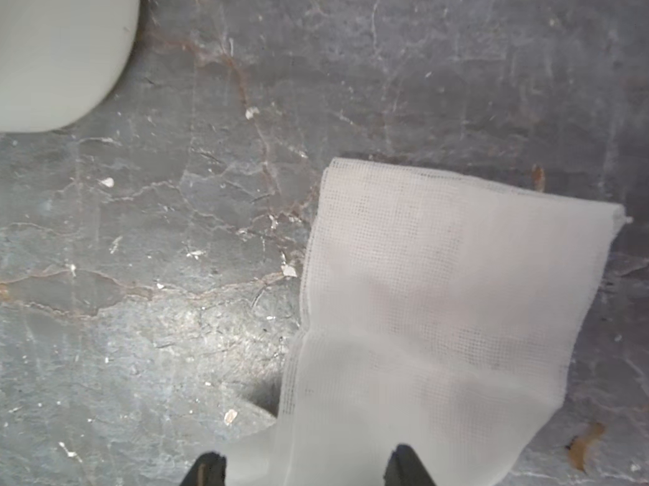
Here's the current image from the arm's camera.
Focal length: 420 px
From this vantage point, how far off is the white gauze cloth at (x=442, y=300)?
0.128 m
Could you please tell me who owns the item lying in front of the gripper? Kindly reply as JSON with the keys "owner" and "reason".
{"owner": null, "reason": "The photo can't show who owns it."}
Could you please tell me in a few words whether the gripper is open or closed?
It is open.
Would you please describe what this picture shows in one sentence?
A folded piece of white gauze-like cloth lies on a worn, dark grey surface with cracks and specks, with part of a smooth, pale rounded object in the top left corner and two dark gripper tips at the bottom edge.
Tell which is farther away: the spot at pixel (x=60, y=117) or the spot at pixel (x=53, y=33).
The spot at pixel (x=60, y=117)
